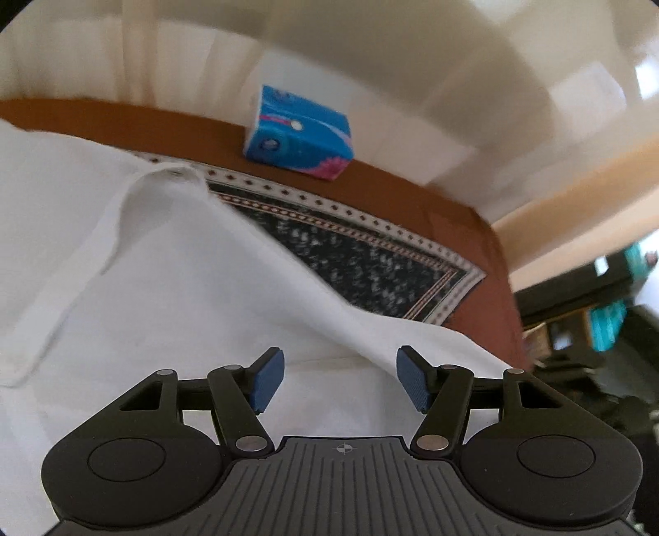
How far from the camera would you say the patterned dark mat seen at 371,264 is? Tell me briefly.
Somewhere near 15.2 inches.
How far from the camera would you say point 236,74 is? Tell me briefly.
Somewhere near 11.1 inches.
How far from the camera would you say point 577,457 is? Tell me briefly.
Somewhere near 1.8 inches.
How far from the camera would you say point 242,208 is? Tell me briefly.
Somewhere near 12.3 inches.
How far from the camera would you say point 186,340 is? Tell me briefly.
Somewhere near 8.8 inches.
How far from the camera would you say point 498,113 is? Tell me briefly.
Somewhere near 14.5 inches.
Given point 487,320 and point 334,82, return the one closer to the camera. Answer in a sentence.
Point 334,82 is the nearer one.
